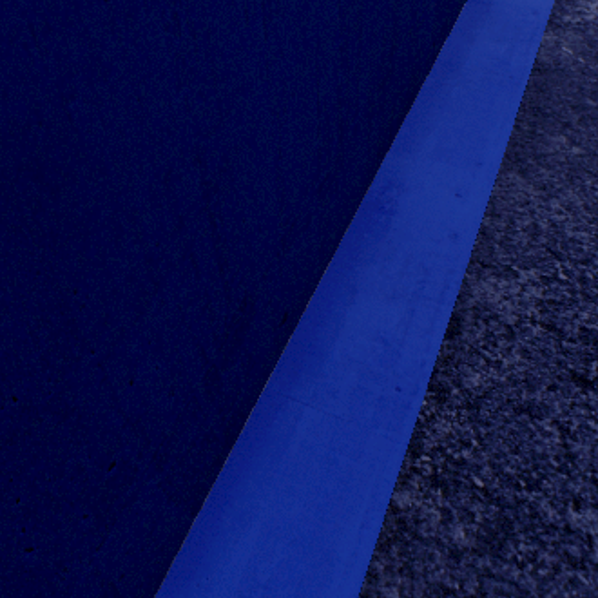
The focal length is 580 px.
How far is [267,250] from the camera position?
5.34 ft

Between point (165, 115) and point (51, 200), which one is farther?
point (165, 115)

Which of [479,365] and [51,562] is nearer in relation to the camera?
[51,562]

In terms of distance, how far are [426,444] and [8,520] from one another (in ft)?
4.39

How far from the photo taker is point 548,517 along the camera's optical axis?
5.91 feet

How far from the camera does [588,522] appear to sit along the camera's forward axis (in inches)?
70.5

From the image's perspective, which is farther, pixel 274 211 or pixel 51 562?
pixel 274 211

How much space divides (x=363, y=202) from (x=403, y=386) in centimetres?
90

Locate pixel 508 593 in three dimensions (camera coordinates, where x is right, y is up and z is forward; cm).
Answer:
(56, -78, 169)

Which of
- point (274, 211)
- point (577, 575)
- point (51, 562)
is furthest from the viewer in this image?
point (577, 575)

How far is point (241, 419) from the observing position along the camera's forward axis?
189 centimetres

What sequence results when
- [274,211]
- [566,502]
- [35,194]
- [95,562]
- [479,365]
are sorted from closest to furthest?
[35,194], [95,562], [274,211], [566,502], [479,365]

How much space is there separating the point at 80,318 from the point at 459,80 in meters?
2.76

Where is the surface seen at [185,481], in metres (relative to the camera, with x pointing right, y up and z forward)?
(-0.31, -0.48, 1.59)

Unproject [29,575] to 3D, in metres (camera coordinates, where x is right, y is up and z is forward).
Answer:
(-0.47, -0.47, 1.03)

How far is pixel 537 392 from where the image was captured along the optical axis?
6.68 ft

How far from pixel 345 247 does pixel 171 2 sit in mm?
1594

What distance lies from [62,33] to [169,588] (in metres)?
1.49

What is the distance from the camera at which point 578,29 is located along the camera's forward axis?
3424 mm

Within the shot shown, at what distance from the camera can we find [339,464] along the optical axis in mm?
1861

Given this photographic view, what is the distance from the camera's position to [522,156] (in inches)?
109

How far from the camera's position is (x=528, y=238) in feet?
8.04

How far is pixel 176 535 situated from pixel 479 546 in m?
0.86
